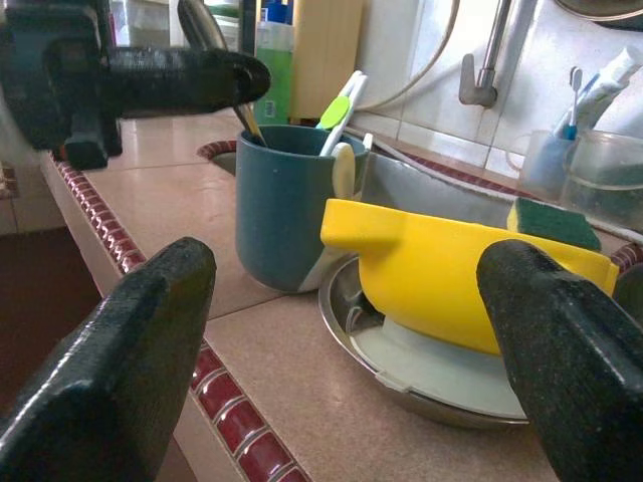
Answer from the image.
### Tell me by how much pixel (411, 136) is farther from the camera than pixel (13, 150).
By about 587 mm.

### How much is the distance from pixel (13, 150) to pixel (417, 159)?
approx 582 mm

### Kindly provide the distance between pixel (392, 250) and pixel (411, 136).
Just about 646 mm.

